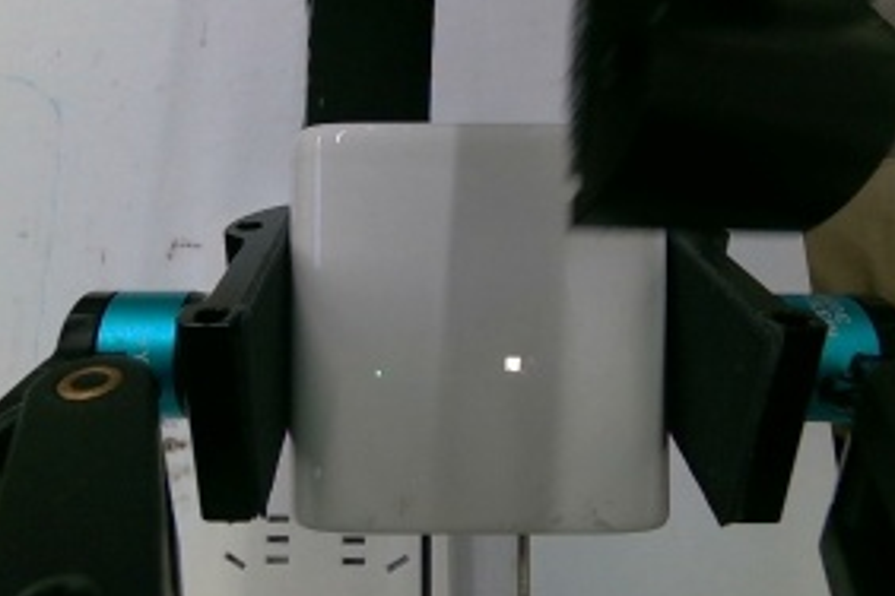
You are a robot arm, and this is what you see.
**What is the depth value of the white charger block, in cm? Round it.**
About 8 centimeters from the camera.

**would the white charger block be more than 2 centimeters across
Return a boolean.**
true

